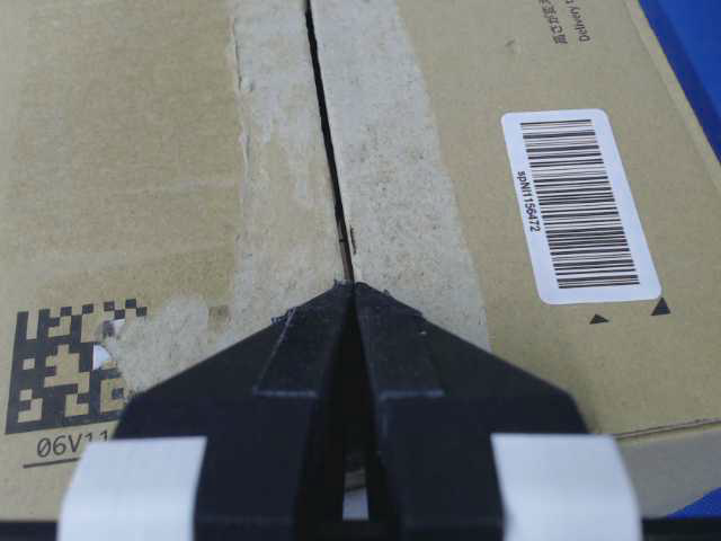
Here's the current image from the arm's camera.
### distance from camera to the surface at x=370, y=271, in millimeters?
Around 160 millimeters.

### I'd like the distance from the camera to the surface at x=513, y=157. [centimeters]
Close to 17.5 centimeters.

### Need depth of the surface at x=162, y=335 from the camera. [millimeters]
Maybe 154 millimeters.

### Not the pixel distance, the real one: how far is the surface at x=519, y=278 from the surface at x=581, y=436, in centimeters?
I get 7.9 centimeters.

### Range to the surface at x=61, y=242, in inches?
6.5 inches from the camera.

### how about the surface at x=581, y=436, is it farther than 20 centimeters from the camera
no

